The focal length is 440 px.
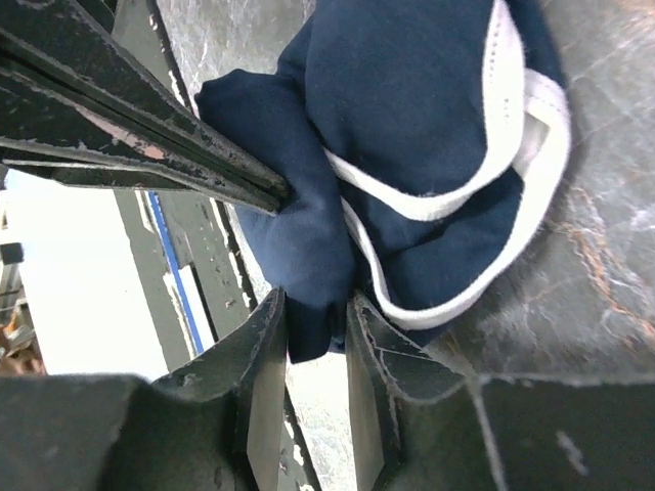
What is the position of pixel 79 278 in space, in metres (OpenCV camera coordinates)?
(-0.231, 0.031, 0.406)

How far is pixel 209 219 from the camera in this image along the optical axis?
0.722 ft

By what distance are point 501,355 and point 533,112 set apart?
2.49 inches

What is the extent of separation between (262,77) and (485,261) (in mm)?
89

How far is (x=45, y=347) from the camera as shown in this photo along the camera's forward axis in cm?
59.9

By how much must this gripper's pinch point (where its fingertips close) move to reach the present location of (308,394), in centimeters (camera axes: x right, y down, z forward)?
(-0.4, 4.6, 3.7)

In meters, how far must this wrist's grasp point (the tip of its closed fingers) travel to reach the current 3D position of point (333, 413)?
0.057

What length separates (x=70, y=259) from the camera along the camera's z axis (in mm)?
418

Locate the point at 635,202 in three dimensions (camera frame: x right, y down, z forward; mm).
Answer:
(64, -9, 92)

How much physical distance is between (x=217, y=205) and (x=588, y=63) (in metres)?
0.163

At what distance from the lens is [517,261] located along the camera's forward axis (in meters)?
0.113

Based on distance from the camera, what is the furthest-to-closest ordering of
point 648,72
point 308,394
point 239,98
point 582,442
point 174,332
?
1. point 174,332
2. point 308,394
3. point 239,98
4. point 648,72
5. point 582,442

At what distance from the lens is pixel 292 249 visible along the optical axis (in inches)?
5.26

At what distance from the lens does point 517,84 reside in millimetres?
97

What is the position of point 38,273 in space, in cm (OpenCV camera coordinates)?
(-36.0, 3.5, 54.2)

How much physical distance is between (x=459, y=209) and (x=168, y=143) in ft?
0.254

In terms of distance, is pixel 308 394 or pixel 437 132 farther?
pixel 308 394

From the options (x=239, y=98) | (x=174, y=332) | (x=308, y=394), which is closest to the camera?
(x=239, y=98)

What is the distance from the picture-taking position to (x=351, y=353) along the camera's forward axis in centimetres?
11.5

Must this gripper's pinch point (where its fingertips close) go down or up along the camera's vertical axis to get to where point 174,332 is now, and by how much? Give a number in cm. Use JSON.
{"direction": "down", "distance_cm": 3.5}

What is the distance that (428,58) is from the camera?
11.4 cm

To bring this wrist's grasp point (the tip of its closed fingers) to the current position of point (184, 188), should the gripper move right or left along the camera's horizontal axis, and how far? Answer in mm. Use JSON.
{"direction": "left", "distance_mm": 43}

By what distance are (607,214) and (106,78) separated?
0.380ft

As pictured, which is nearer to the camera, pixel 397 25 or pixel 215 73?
pixel 397 25

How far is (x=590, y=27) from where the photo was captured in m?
0.093

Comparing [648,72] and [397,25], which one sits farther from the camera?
[397,25]

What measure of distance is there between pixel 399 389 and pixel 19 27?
10.1 cm
